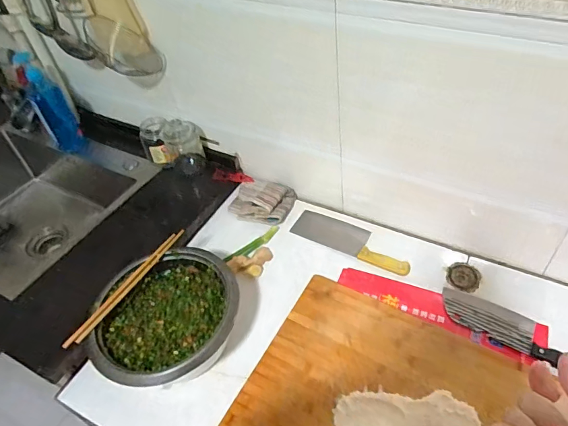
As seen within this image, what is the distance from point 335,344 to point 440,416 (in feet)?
0.681

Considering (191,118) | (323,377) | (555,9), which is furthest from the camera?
(191,118)

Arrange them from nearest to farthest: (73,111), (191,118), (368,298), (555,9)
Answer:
1. (555,9)
2. (368,298)
3. (191,118)
4. (73,111)

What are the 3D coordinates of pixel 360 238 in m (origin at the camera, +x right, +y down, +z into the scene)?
(0.176, 0.058, 0.937)

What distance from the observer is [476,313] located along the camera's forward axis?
76.9 cm

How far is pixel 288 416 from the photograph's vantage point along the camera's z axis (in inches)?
27.30

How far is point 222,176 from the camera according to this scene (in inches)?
43.44

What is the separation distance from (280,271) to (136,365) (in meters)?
0.330

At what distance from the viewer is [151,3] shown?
841 millimetres

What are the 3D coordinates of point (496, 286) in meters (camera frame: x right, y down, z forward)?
(0.429, 0.149, 0.798)

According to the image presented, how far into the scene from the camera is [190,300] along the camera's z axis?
79.9 centimetres

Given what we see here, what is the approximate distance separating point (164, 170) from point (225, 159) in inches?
6.30

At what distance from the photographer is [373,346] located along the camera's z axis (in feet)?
2.421

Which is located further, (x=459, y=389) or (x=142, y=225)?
(x=142, y=225)

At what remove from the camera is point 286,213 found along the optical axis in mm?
999

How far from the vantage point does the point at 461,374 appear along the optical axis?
67.6 centimetres

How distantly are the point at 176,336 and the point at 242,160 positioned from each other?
486 mm

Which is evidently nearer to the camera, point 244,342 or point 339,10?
point 339,10

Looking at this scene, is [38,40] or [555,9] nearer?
[555,9]

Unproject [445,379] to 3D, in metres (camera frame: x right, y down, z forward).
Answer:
(0.273, 0.281, 0.679)

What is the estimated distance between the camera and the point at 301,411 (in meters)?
0.697

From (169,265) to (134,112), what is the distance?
0.489m

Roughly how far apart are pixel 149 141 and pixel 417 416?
84.7cm
